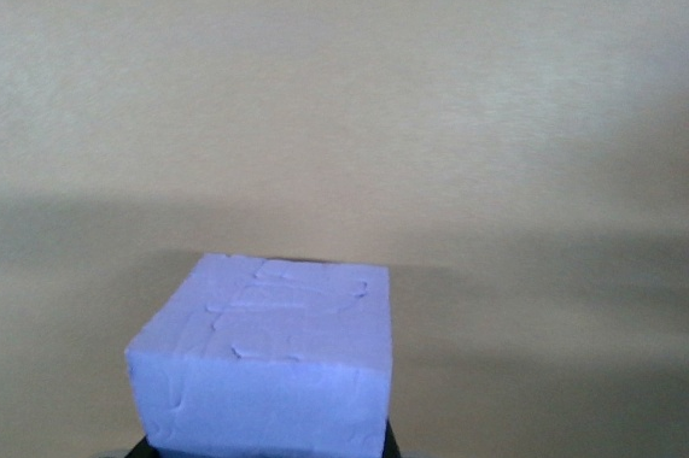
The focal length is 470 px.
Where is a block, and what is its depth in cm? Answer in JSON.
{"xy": [261, 367], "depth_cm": 10.4}
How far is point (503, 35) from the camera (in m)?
0.179
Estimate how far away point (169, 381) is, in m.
0.107
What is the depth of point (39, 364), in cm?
21.0
